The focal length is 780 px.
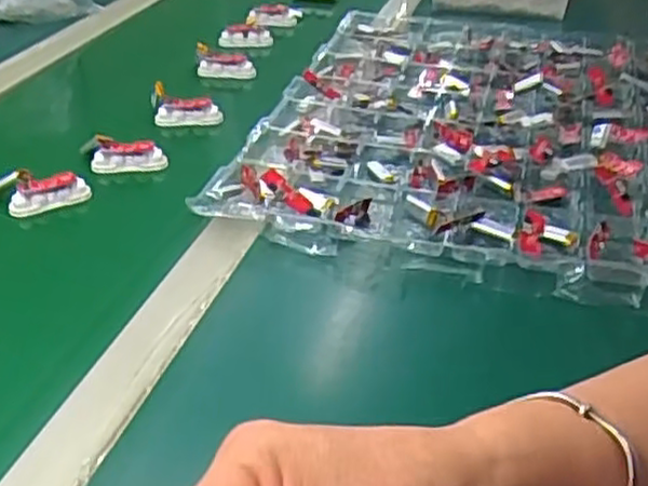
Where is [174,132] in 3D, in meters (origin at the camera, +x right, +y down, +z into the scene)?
(-0.140, -0.103, 0.723)

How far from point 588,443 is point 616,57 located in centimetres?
66.5

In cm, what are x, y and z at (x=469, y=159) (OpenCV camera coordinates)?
(11.9, -6.8, 64.2)

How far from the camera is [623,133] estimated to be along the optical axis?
0.71 metres

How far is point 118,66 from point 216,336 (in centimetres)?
59.3

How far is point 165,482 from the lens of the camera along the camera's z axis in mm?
447

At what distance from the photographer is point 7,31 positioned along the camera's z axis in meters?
0.93

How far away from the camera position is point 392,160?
0.66m

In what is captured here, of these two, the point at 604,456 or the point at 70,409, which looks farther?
the point at 70,409

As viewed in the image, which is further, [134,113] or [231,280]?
[134,113]

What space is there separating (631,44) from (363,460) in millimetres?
776

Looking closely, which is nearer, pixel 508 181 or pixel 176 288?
pixel 176 288

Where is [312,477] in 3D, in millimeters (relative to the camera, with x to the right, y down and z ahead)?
(-3, 69, 228)

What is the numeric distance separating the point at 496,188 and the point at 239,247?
21.3 centimetres

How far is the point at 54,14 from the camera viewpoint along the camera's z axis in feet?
3.08

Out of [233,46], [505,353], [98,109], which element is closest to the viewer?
[505,353]

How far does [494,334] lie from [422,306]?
0.05m

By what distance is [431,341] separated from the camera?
0.53m

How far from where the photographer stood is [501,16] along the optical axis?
965mm

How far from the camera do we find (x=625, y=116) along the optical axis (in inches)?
29.37

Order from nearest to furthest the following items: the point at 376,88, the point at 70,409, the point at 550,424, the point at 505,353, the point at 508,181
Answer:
the point at 550,424 → the point at 70,409 → the point at 505,353 → the point at 508,181 → the point at 376,88

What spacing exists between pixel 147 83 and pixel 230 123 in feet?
1.19

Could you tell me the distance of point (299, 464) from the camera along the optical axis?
0.755ft
